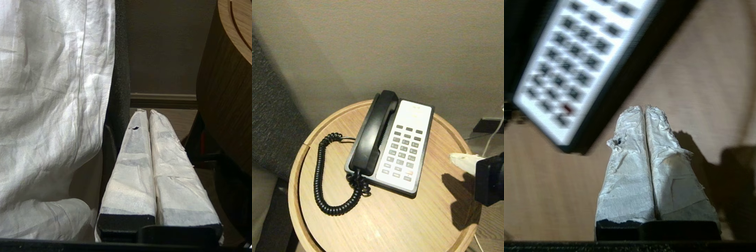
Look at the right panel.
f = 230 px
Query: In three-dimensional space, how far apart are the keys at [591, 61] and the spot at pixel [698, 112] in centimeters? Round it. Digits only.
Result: 10
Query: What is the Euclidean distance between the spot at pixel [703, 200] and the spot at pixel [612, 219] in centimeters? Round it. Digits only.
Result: 3
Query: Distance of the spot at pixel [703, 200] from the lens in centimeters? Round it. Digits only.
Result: 8
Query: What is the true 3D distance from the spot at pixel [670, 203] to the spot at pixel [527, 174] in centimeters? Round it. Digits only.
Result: 21
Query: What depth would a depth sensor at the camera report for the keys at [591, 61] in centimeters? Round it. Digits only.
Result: 18
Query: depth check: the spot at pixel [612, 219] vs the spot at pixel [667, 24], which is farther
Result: spot at pixel [667, 24]
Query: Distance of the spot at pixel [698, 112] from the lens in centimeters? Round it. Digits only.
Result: 19
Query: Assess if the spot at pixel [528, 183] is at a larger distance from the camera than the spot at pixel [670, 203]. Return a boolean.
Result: True
